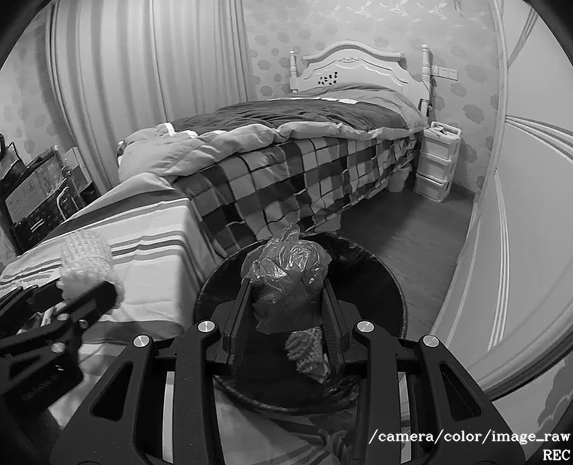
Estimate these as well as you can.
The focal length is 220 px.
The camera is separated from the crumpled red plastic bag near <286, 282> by 103mm.
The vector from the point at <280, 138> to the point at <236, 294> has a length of 480mm.
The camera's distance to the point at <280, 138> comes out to 624mm.
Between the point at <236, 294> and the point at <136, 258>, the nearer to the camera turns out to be the point at <136, 258>.
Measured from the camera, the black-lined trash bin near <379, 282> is 287mm away.
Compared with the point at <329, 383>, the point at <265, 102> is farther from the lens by 1319mm.
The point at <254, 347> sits 291mm from the camera.
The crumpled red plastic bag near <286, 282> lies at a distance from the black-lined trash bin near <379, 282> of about 231mm.
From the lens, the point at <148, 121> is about 1526mm away.
